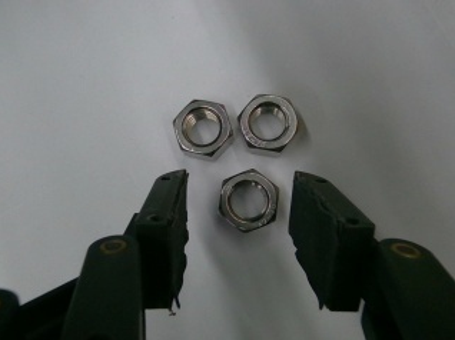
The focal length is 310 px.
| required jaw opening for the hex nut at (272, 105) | 2.1 centimetres |
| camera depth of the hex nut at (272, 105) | 12.1 centimetres |
